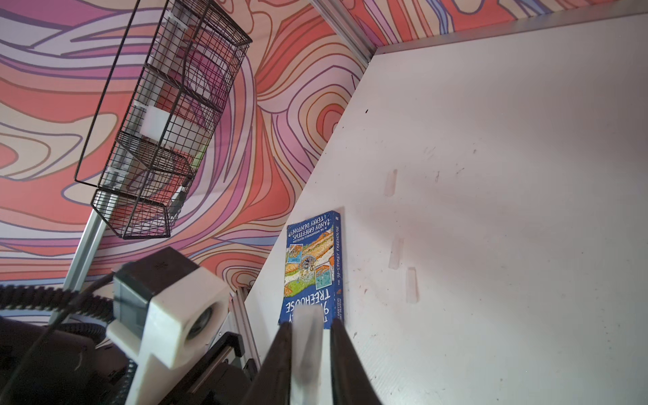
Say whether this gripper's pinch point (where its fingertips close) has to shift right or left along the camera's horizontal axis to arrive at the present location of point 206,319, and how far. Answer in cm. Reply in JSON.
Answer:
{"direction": "left", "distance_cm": 5.5}

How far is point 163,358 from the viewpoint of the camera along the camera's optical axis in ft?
0.341

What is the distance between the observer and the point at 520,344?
0.727 ft

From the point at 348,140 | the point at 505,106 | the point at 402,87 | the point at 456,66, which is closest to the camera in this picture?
the point at 505,106

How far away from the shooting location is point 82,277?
48.9 cm

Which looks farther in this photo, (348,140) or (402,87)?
(348,140)

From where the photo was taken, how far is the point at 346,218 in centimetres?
45.3

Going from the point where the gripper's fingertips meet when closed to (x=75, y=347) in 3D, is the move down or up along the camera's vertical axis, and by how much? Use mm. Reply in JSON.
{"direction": "down", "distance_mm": 37}

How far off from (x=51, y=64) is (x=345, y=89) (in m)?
0.588

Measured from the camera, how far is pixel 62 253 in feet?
1.546

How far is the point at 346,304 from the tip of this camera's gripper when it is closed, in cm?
31.9

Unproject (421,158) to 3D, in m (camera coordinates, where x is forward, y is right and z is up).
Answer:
(0.372, 0.178, 0.067)

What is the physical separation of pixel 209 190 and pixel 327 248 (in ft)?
1.112

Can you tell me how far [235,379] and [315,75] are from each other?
0.601 m

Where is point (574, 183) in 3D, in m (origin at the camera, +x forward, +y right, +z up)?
(0.230, 0.267, 0.018)

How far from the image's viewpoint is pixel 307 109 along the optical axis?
604 mm

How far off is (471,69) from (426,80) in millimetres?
73

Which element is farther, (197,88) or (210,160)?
(210,160)

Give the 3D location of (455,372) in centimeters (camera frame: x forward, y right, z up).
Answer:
(25.2, 15.9, -17.7)

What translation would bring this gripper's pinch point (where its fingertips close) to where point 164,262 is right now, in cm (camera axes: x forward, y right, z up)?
(2.3, -7.8, 2.1)

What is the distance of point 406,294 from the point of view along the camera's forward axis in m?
0.319

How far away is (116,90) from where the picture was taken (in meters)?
0.421

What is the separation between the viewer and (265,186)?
629 mm

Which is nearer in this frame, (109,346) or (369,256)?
(109,346)

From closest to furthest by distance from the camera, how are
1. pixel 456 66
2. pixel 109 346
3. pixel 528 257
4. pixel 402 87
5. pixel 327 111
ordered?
pixel 109 346 < pixel 528 257 < pixel 456 66 < pixel 402 87 < pixel 327 111

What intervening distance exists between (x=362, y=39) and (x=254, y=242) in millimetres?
587

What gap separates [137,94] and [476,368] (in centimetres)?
63.3
